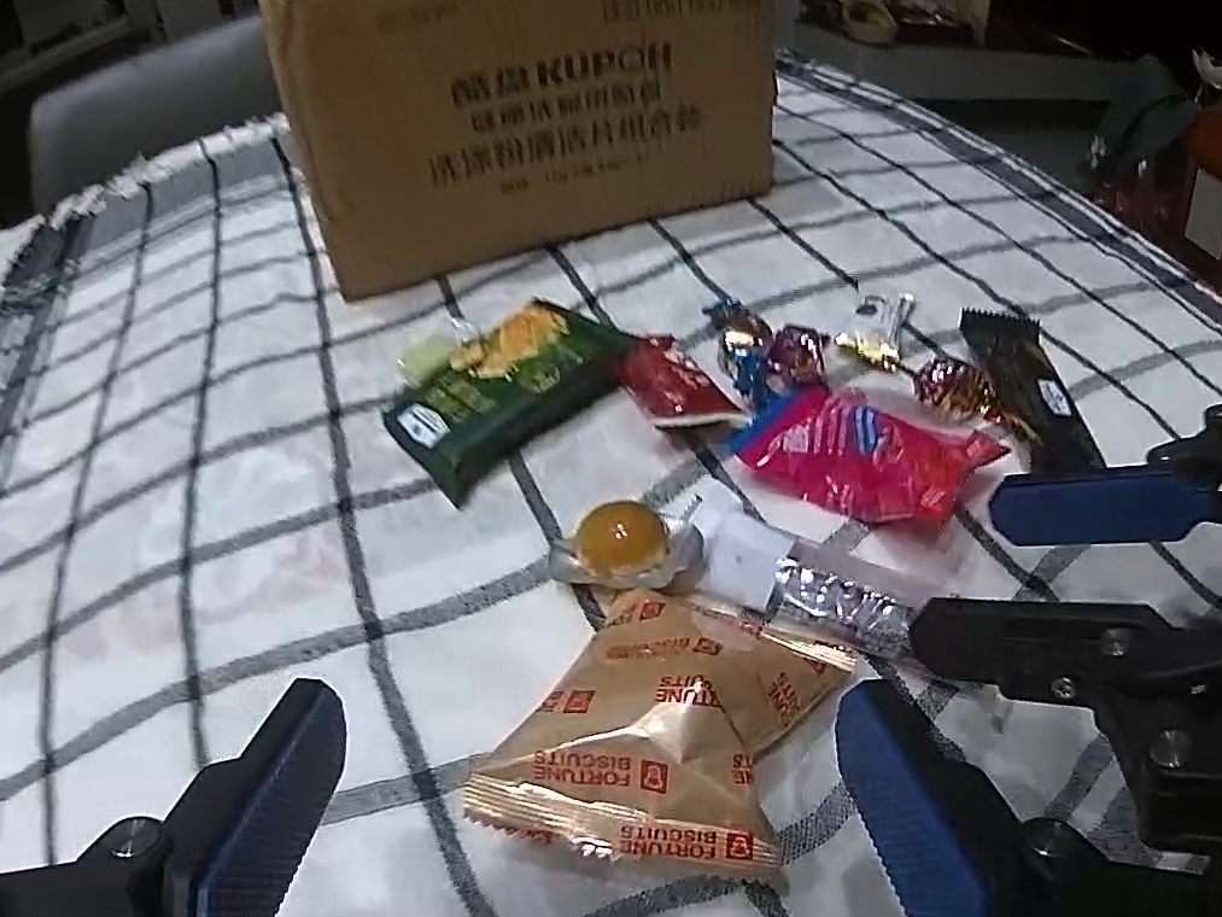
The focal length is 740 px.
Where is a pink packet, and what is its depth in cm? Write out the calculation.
Location: (865, 444)
Opposite edges: (844, 517), (880, 409)
Span in pixels = √((880 − 844)² + (517 − 409)²) = 114 px
True span ≈ 3.5 cm
Depth = focal length × true span ÷ span in pixels = 740 × 3.5 ÷ 114 = 22.7 cm
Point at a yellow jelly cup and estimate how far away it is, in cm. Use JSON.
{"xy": [624, 541], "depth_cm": 20.4}
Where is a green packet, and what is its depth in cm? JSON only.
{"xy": [503, 384], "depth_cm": 25.7}
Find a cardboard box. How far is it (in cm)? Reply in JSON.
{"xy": [539, 106], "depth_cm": 29.7}
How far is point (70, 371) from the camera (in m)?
0.333
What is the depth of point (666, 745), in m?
0.143
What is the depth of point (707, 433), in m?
0.256
